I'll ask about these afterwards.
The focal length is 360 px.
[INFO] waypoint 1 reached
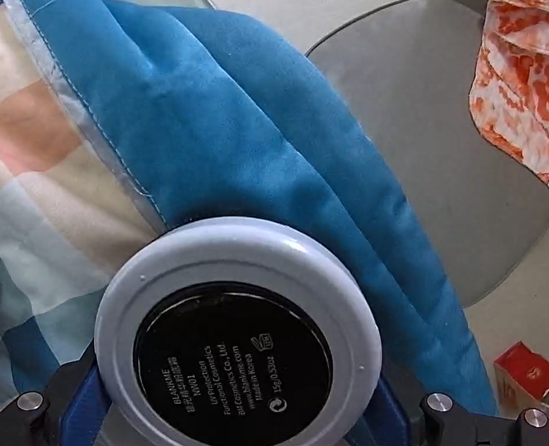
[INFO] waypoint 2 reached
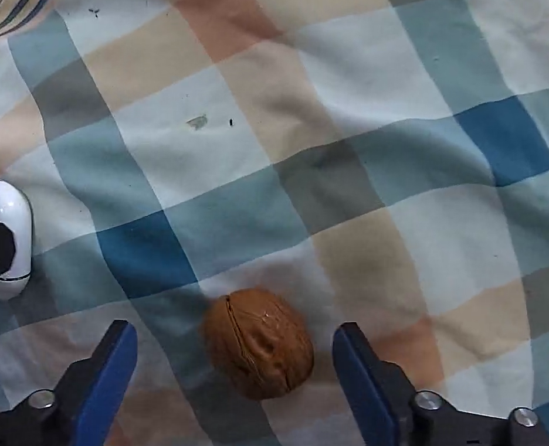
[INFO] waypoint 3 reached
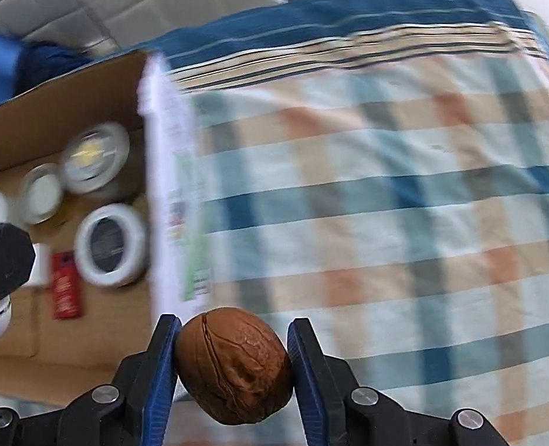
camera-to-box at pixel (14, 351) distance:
31 centimetres.
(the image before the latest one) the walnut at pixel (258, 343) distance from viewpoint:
11 centimetres.
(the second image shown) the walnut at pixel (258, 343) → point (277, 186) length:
5 centimetres.
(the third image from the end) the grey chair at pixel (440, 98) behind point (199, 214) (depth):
31 centimetres.
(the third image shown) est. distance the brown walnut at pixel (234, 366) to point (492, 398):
28 centimetres.
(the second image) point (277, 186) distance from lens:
12 centimetres.
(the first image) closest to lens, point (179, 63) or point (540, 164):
Point (179, 63).
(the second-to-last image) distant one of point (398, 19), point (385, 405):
Point (398, 19).
